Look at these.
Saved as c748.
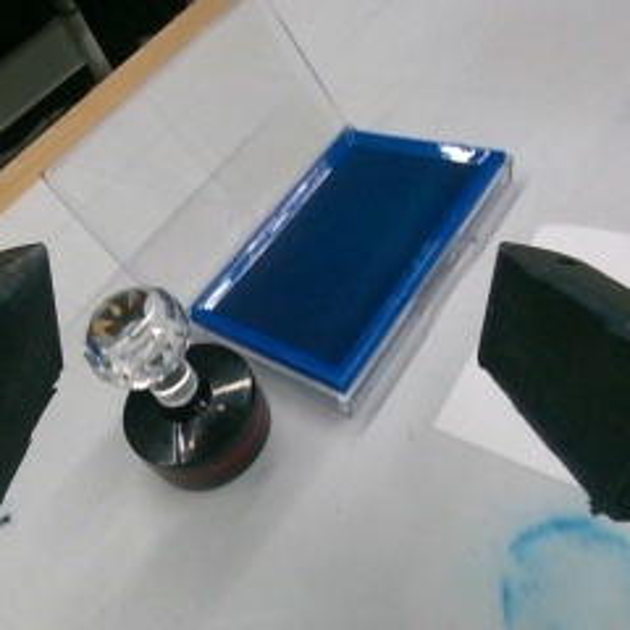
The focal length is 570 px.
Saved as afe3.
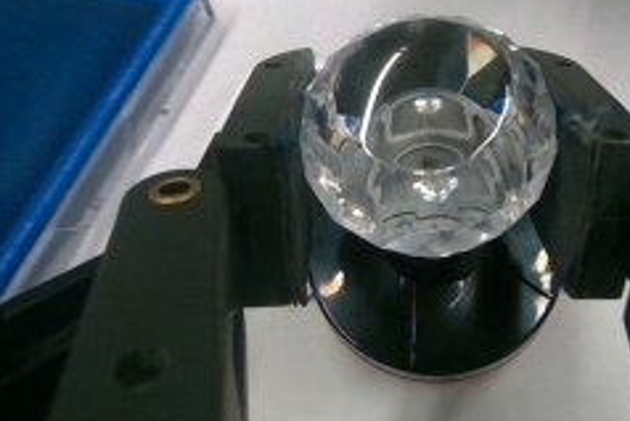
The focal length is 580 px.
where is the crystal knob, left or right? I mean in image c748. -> Left.
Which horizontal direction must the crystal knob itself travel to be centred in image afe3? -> Left.
